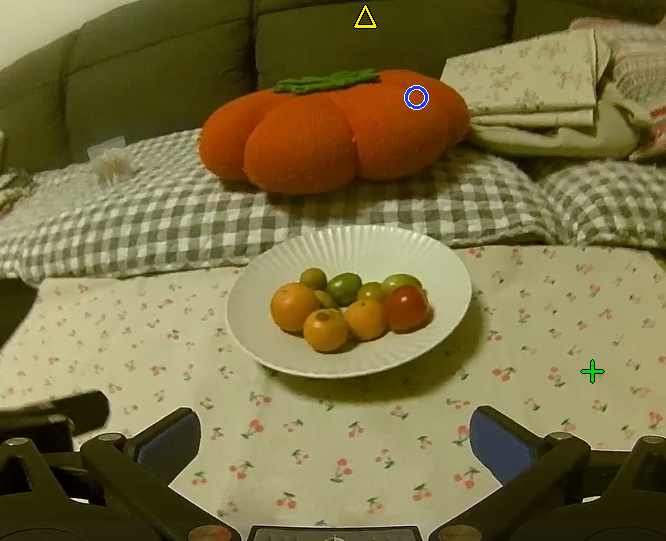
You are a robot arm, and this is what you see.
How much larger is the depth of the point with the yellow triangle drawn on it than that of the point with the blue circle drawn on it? The point with the yellow triangle drawn on it is farther by 35 centimeters.
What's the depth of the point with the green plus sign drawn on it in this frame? That's 28 centimeters.
